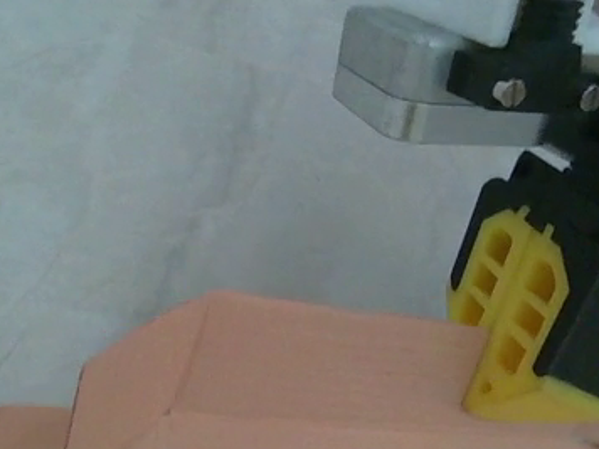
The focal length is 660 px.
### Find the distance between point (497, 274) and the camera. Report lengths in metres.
About 0.197 m.

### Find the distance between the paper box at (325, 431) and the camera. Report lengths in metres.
About 0.194 m.

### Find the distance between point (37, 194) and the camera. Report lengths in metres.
About 0.243 m.

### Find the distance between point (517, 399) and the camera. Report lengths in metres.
About 0.187 m.

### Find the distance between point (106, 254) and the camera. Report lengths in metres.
About 0.244 m.

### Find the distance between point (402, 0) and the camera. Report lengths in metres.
About 0.155 m.

